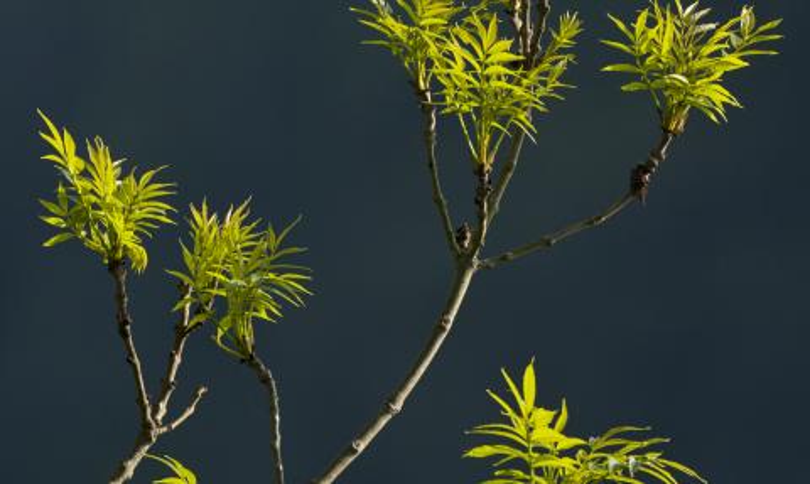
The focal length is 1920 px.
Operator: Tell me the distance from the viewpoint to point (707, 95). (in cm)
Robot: 171 centimetres
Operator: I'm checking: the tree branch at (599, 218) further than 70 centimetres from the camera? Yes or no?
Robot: yes
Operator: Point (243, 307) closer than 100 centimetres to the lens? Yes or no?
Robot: no
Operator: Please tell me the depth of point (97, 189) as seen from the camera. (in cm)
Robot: 175 centimetres
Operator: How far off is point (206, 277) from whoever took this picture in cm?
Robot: 181 centimetres
